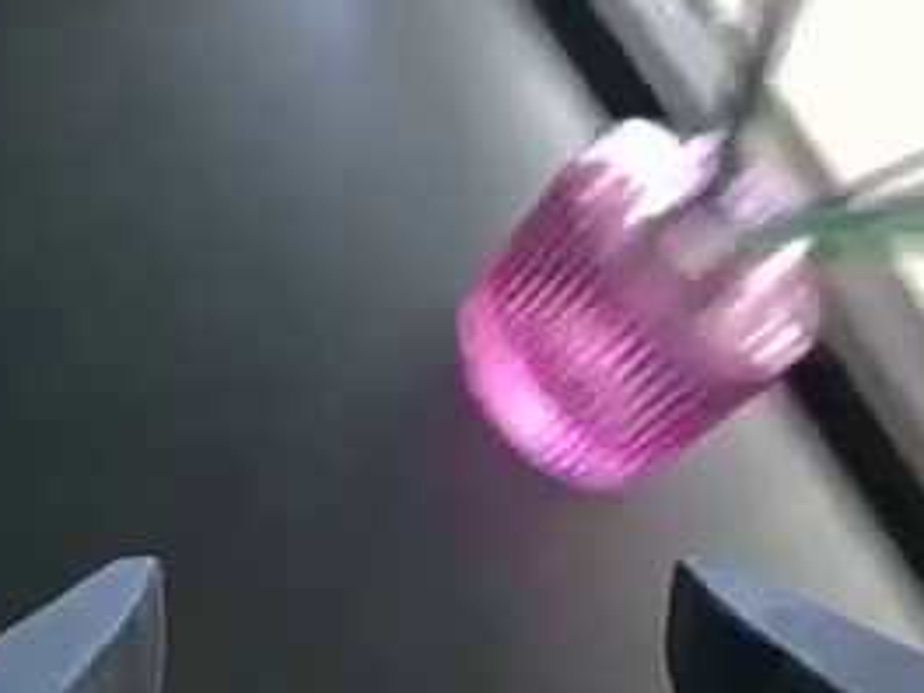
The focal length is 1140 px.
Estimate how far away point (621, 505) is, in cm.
28.9
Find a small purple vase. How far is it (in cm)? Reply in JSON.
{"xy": [635, 316], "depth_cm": 24.3}
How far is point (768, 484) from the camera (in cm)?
30.6
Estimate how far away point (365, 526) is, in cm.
26.7
